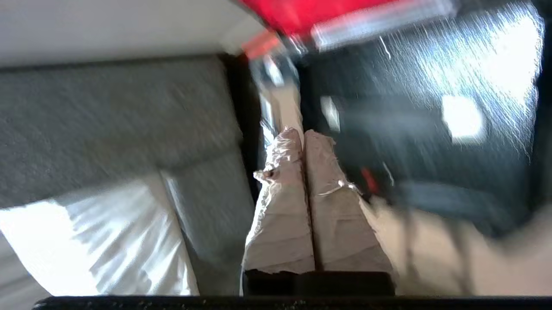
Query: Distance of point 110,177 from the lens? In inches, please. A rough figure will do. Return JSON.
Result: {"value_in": 24}
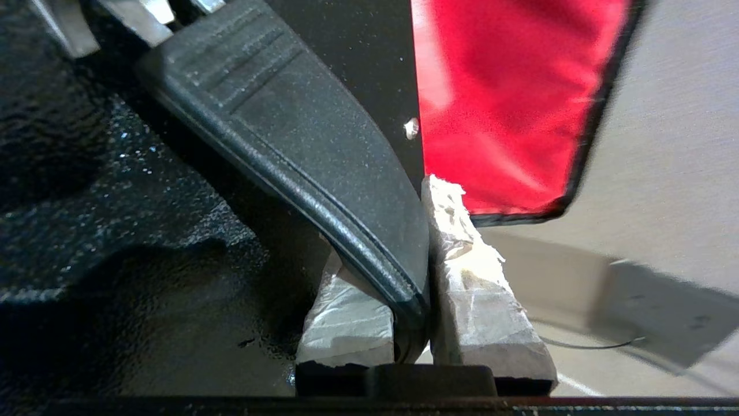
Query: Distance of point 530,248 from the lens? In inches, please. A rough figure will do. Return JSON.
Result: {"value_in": 15}
